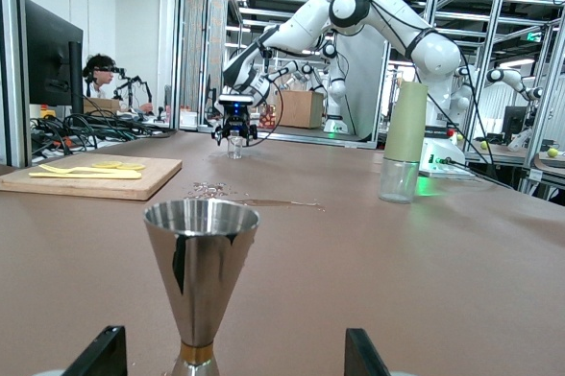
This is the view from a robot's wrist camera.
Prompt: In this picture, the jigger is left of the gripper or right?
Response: Left

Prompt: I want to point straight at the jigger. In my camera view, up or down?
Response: Up

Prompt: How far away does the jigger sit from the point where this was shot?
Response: 13.5 cm

